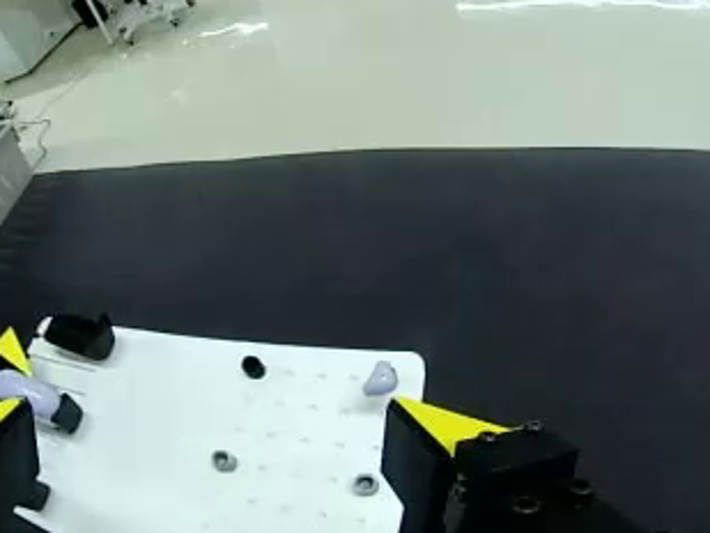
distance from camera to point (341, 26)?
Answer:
215.5 cm
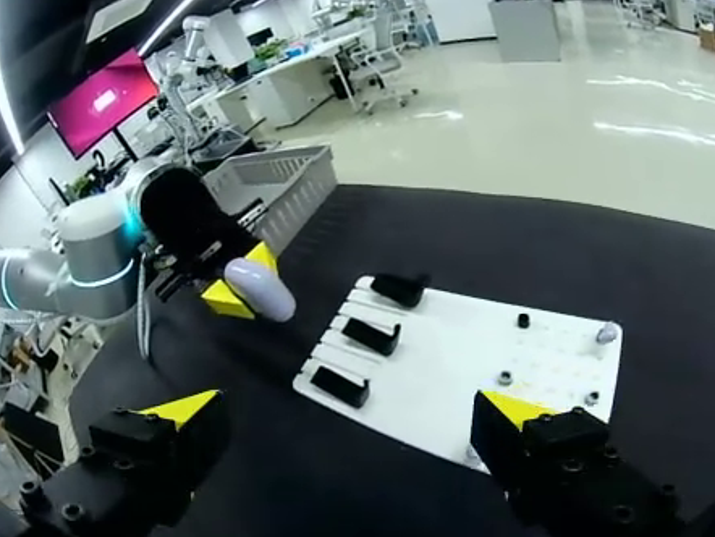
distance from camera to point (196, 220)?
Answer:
28.9 cm
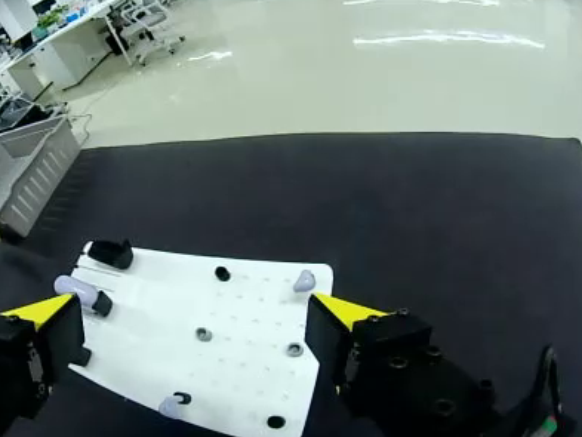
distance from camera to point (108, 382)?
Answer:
23.2 cm
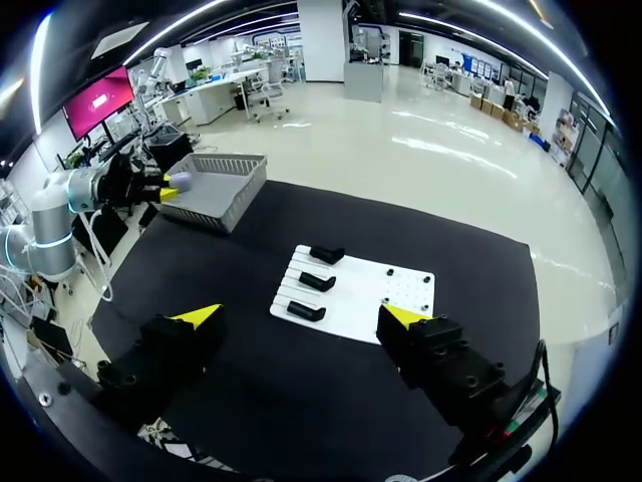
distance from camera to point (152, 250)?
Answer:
47.3 cm
